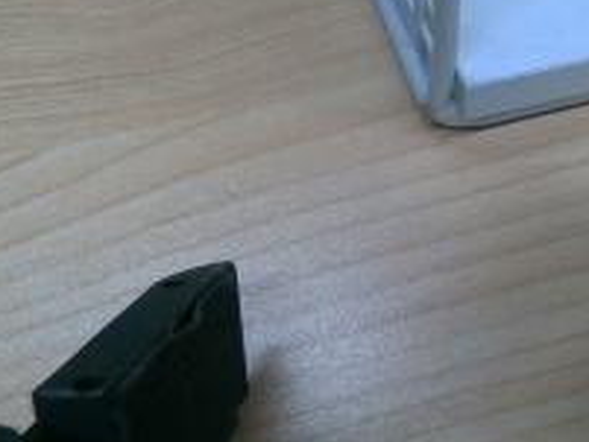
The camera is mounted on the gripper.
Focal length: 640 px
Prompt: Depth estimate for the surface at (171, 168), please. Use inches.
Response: 5.2 in.

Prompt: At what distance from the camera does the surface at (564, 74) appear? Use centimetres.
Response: 11.4 cm.

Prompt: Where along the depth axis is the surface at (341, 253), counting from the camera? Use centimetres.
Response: 11.6 cm.

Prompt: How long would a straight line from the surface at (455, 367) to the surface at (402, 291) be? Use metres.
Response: 0.017 m.

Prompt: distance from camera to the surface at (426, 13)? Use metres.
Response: 0.123 m.

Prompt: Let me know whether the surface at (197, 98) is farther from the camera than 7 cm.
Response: Yep.

